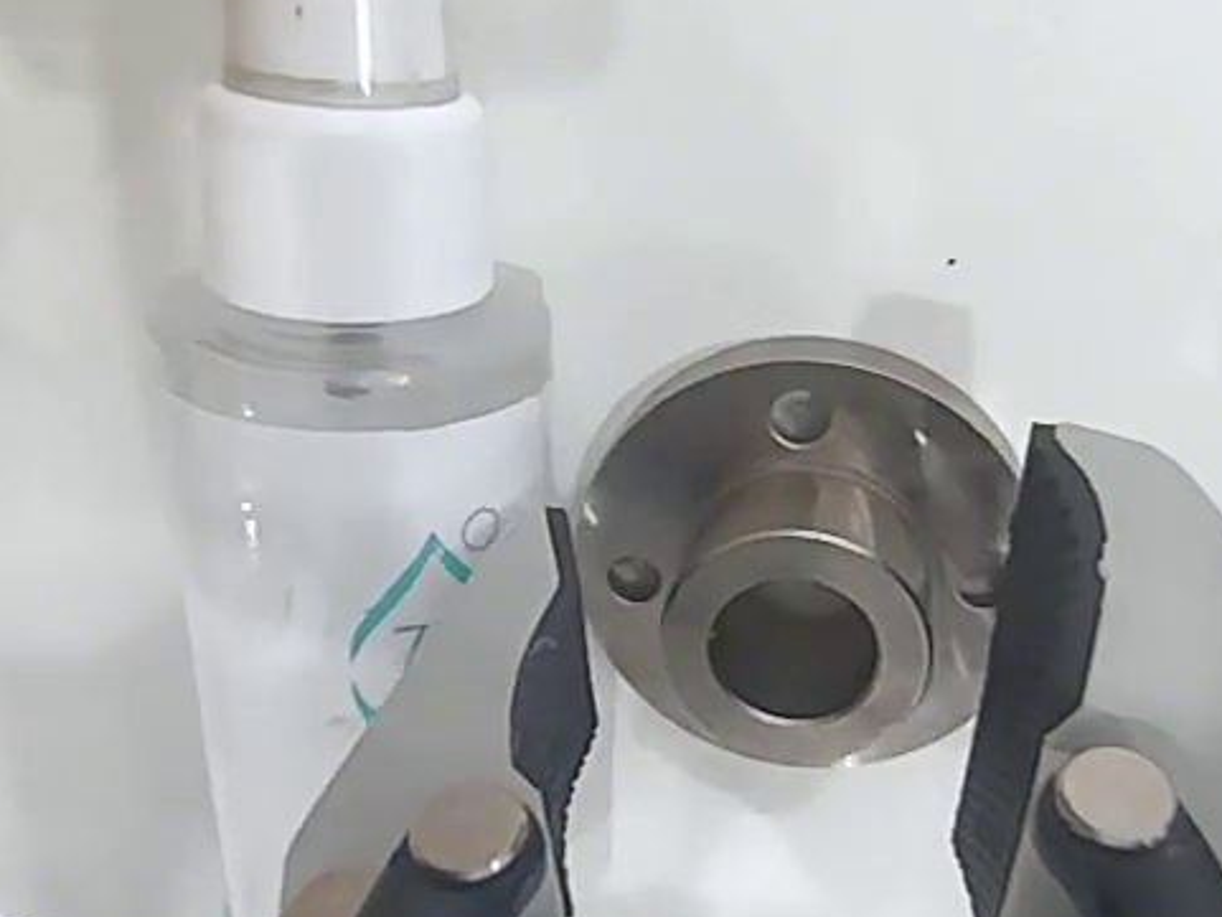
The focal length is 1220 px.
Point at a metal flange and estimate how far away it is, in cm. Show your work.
Position in the image: (776, 549)
Edges: (750, 758), (823, 340)
Apparent span = sqrt((823 - 750)**2 + (758 - 340)**2) = 424 px
True span ~ 4.7 cm
Distance from the camera = focal length * true span / apparent span = 1220 * 4.7 / 424 = 13.5 cm
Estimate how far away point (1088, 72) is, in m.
0.122
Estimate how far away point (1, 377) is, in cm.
15.6
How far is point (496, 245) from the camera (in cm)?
13.9
